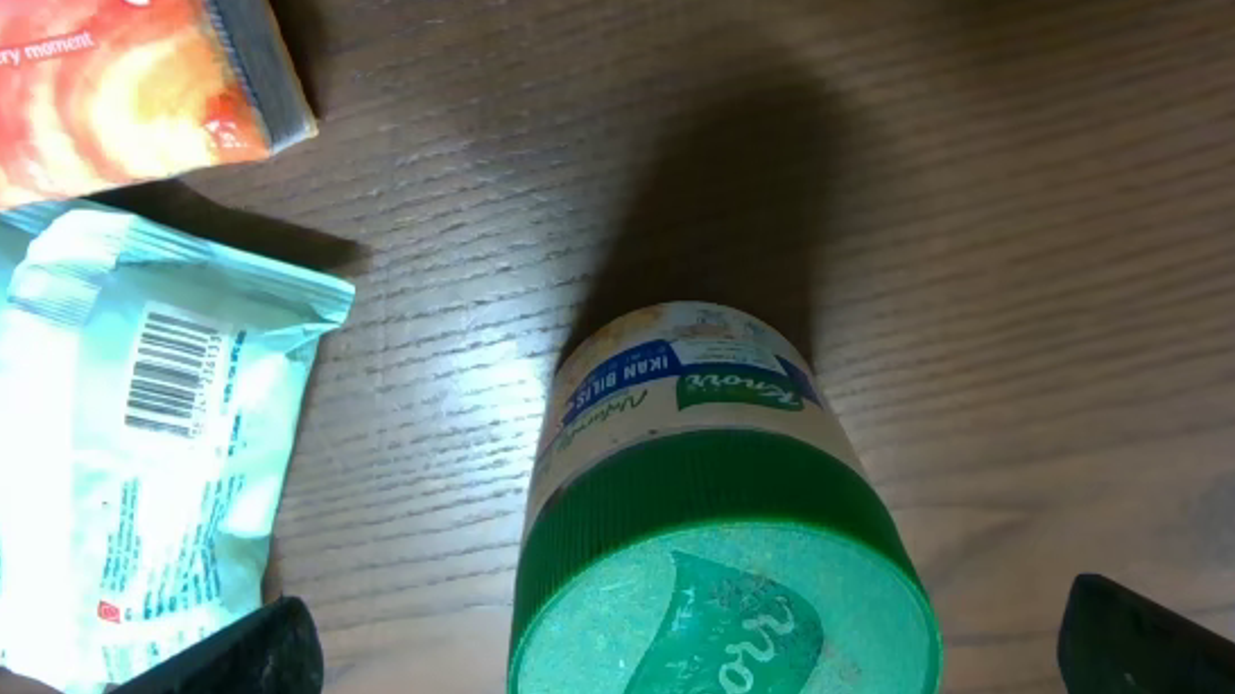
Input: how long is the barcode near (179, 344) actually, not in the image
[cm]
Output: approx. 2.3 cm
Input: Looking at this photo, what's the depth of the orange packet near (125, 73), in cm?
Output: approx. 11.4 cm
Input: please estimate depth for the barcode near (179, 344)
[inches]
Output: approx. 5.6 in
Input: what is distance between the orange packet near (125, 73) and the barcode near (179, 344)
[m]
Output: approx. 0.051 m
